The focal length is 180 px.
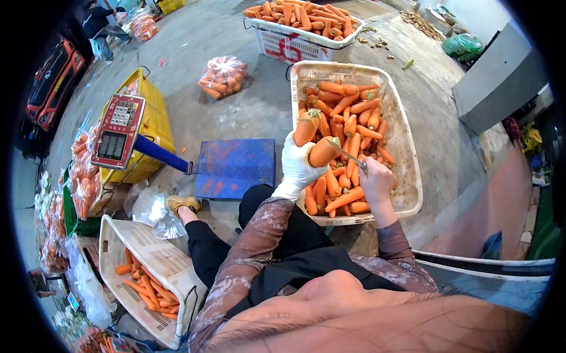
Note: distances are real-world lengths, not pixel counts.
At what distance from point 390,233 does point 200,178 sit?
0.83m

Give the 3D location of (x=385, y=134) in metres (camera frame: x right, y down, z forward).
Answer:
(0.455, -0.226, 0.752)

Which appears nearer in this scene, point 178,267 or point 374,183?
point 374,183

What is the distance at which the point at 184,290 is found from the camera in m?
0.52

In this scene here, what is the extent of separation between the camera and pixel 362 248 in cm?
82.0

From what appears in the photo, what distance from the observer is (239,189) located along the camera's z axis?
82.0 cm

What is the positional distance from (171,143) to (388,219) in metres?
1.09

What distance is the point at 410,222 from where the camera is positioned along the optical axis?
0.83 m

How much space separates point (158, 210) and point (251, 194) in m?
0.77

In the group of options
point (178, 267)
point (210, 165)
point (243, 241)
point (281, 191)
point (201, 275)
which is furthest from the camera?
point (210, 165)

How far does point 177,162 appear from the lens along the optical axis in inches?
27.83

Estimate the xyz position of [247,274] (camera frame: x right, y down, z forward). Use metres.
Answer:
(-0.079, 0.177, 0.309)

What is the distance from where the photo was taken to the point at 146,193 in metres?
0.82

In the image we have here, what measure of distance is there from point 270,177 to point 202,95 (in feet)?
2.49

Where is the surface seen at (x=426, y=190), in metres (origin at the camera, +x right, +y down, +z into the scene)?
(0.846, 0.050, 0.881)

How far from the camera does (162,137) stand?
79.4 cm

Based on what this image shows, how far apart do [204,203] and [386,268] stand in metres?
0.89

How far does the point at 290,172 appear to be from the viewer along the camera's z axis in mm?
441

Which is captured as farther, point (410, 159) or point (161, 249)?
point (161, 249)

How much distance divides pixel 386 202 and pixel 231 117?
2.995ft

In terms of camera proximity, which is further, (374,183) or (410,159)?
(410,159)

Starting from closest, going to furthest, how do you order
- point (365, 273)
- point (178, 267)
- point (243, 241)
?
point (365, 273), point (243, 241), point (178, 267)

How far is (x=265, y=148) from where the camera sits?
34.03 inches
